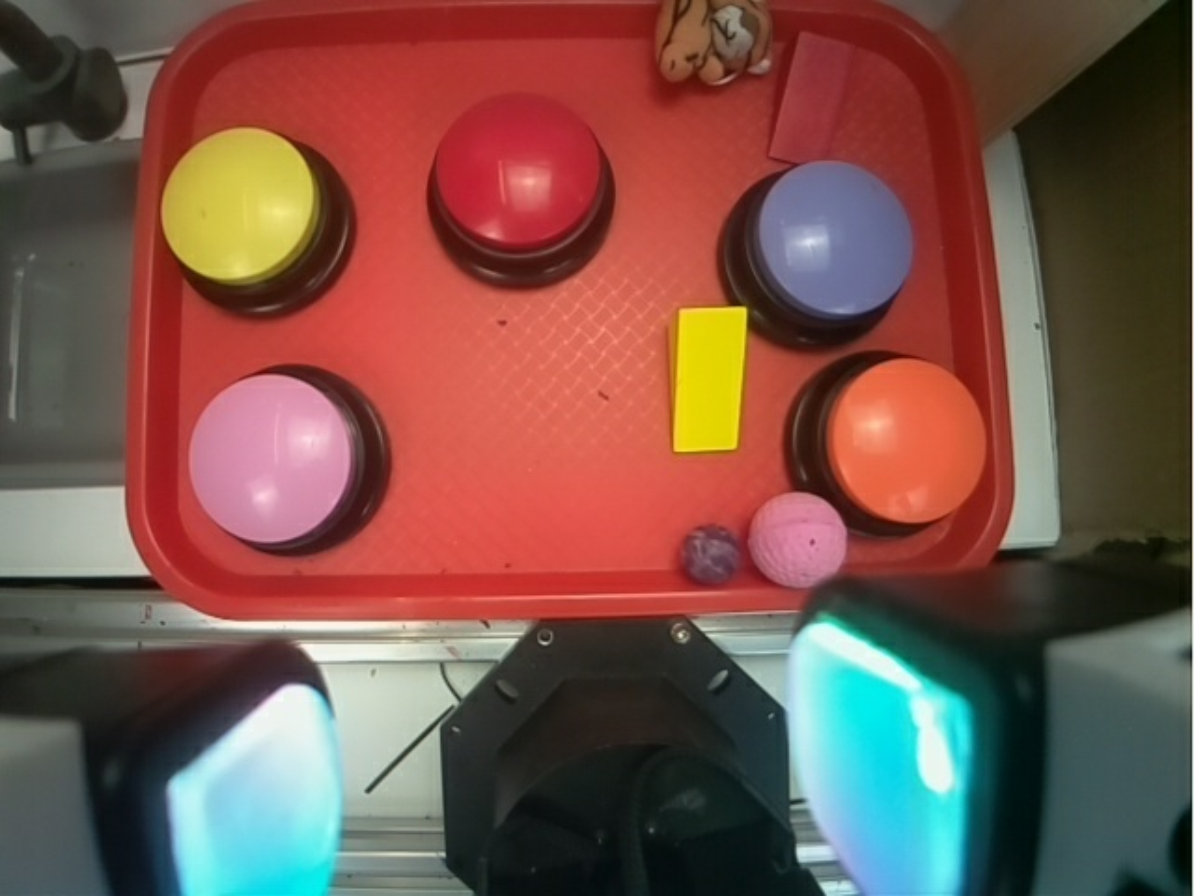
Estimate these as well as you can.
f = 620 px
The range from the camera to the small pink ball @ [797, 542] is 0.25 metres.
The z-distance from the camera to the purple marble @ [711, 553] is 0.26 metres.
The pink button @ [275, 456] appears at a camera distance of 0.24 metres.
